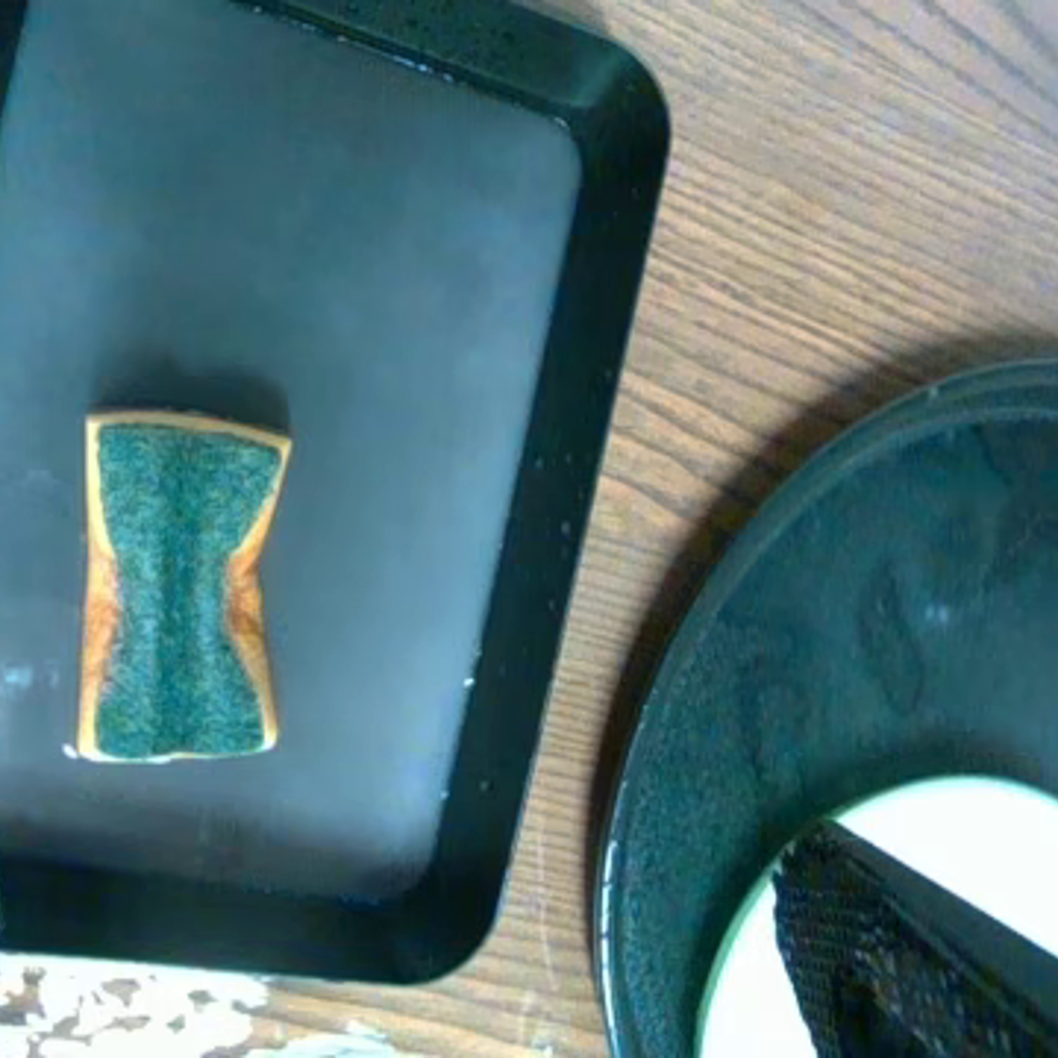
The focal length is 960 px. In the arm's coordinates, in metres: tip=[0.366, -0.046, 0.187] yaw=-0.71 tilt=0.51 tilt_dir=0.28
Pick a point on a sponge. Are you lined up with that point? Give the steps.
Sponge: at (183, 468)
Going straight down, the gripper lands at: (202, 634)
Gap right in the image ≈ -0.005 m
Gap up in the image ≈ 0.044 m
Image right, in the arm's axes = (cos(yaw), sin(yaw)) = (cos(-0.71), sin(-0.71)) = (0.758, -0.652)
Image up, in the arm's axes = (-sin(yaw), cos(yaw)) = (0.652, 0.758)
Move = gap right · image right + gap up · image up = -0.005 · (0.758, -0.652) + 0.044 · (0.652, 0.758) = (0.025, 0.037) m
Goal = tip + move = (0.366, -0.046) + (0.025, 0.037) = (0.391, -0.009) m
Length of the move = √(0.025² + 0.037²) = 0.045 m
Lined up (within 0.02 m)? 0.045 ≥ 0.02, so no
